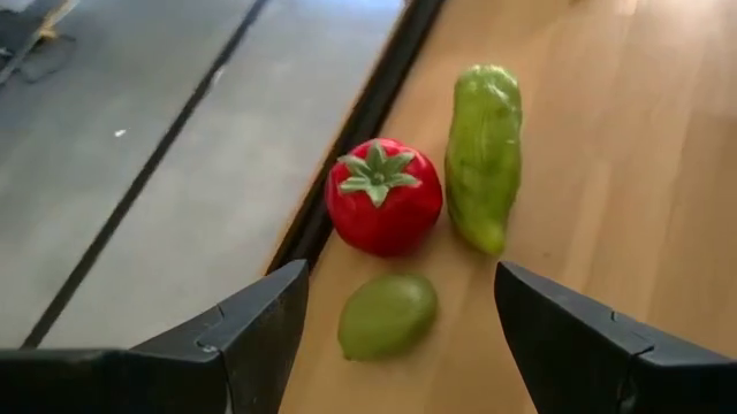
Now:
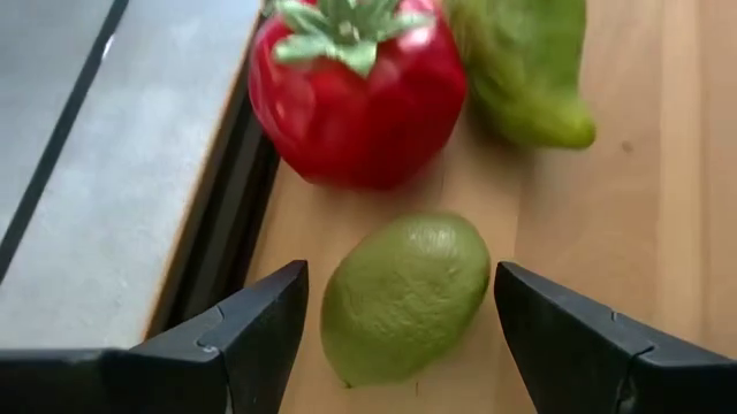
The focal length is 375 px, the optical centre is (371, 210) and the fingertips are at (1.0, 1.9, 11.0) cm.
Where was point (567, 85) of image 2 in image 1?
[494, 218]
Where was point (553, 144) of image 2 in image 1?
[483, 248]
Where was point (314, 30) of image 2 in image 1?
[362, 174]
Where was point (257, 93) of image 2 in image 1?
[329, 197]
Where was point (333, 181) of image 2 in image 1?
[360, 248]
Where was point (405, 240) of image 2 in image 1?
[390, 287]
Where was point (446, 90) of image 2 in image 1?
[423, 213]
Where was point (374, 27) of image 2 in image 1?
[391, 178]
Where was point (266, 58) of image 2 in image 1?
[336, 183]
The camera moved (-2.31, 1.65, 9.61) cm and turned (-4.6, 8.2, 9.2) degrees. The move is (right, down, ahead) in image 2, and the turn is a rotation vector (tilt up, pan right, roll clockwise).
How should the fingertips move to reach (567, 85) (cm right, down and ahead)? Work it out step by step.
Same point in image 1: (494, 218)
Lens distortion: small
Without the rotation = (494, 218) rotated by (4.6, -8.2, -9.2) degrees = (435, 173)
Shift in x = 435 - 567 = -132 px
Pixels from centre = 435 - 371 = 64 px
Depth = (focal length * move right - pixels from centre * move ahead) / shift = (375 * (-2.31) - 64 * 9.61) / (-132) = (-866.25 - 615.04) / (-132) = -1481.29 / (-132) = 11.2 cm
Right of the camera = (x - centre x) * depth / focal length = (567 - 371) * 11.2 / 375 = 5.9 cm
Down from the camera = (y - centre y) * depth / focal length = (85 - 210) * 11.2 / 375 = -3.7 cm
From the fingertips = (right, down, depth) - fingertips = (5.9, -3.7, 11.2) - (1.0, 1.9, 11.0) = (4.9, -5.6, 0.2) cm
Between the fingers? no
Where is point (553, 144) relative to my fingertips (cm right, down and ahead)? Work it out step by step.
Same point in image 1: (483, 248)
Lens distortion: small
Without the rotation = (483, 248) rotated by (4.6, -8.2, -9.2) degrees = (429, 204)
Shift in x = 429 - 553 = -124 px
Pixels from centre = 429 - 371 = 58 px
Depth = (focal length * move right - pixels from centre * move ahead) / shift = (375 * (-2.31) - 58 * 9.61) / (-124) = (-866.25 - 557.38) / (-124) = -1423.63 / (-124) = 11.5 cm
Right of the camera = (x - centre x) * depth / focal length = (553 - 371) * 11.5 / 375 = 5.6 cm
Down from the camera = (y - centre y) * depth / focal length = (144 - 210) * 11.5 / 375 = -2.0 cm
From the fingertips = (right, down, depth) - fingertips = (5.6, -2.0, 11.5) - (1.0, 1.9, 11.0) = (4.6, -3.9, 0.5) cm
Between the fingers? no
